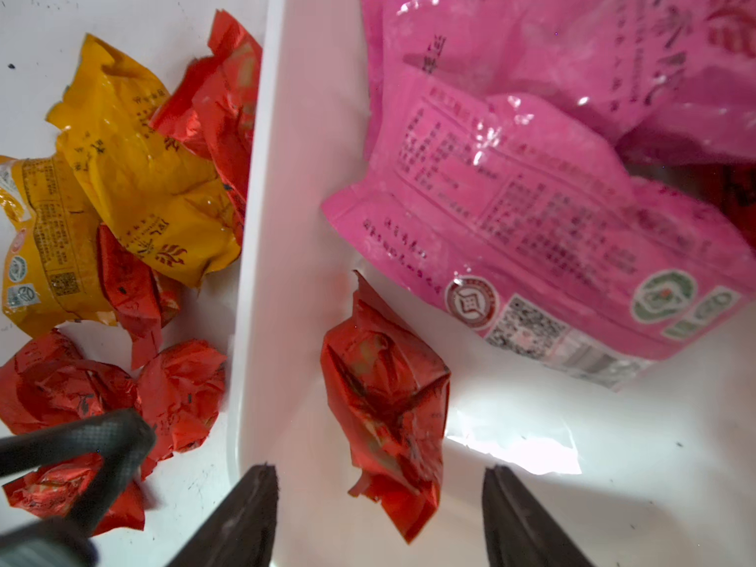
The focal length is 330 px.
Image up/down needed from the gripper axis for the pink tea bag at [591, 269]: up
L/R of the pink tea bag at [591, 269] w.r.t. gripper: right
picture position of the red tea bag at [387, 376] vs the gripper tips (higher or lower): higher
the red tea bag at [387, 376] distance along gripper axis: 38 mm
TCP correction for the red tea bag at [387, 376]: left 1 mm / up 6 mm
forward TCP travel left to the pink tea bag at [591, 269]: 15 mm
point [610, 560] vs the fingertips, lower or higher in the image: lower
